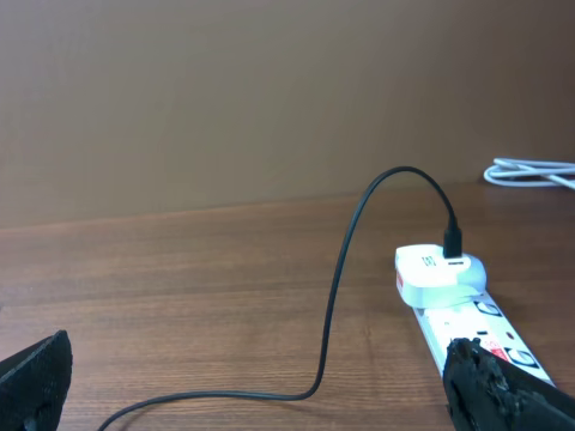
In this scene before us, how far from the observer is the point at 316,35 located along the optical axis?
53.4 centimetres

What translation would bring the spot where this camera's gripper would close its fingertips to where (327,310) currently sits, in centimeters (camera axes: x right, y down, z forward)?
(4.4, 5.4, 27.1)

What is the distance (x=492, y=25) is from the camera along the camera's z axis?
0.54 meters

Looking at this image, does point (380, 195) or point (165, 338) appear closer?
point (165, 338)

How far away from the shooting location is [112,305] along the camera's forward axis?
0.42m

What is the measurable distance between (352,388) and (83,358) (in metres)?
0.25

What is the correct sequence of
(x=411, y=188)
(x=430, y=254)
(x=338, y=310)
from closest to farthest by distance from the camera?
(x=430, y=254)
(x=338, y=310)
(x=411, y=188)

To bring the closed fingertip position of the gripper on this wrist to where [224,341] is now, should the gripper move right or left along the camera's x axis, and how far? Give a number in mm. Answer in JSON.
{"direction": "left", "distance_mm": 52}

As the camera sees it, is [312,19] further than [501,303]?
Yes

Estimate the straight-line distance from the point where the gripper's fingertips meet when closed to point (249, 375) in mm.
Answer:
251

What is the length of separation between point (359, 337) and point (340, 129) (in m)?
0.34

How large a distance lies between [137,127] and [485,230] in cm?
50.9

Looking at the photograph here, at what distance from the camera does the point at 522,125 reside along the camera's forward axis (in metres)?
0.60

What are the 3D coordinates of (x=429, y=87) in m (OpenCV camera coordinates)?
(0.204, -0.184, 0.574)

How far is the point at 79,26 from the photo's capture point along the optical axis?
0.51m

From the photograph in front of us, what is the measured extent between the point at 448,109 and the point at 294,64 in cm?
23.9

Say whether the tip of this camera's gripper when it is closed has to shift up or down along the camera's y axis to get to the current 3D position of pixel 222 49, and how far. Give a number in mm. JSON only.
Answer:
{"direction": "up", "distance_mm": 267}

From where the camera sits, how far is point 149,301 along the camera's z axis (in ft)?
1.40

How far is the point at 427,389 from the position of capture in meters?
0.30

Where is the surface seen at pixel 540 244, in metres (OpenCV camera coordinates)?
(0.287, 0.033, 0.461)

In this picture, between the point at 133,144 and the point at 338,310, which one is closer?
the point at 338,310

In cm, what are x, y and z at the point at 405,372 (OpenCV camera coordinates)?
(9.3, 12.5, 31.6)

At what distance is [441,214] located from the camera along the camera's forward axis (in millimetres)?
548

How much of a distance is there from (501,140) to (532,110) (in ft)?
0.18

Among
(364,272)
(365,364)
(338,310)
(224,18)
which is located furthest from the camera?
(224,18)

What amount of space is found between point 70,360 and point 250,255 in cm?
40.8

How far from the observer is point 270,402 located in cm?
29.9
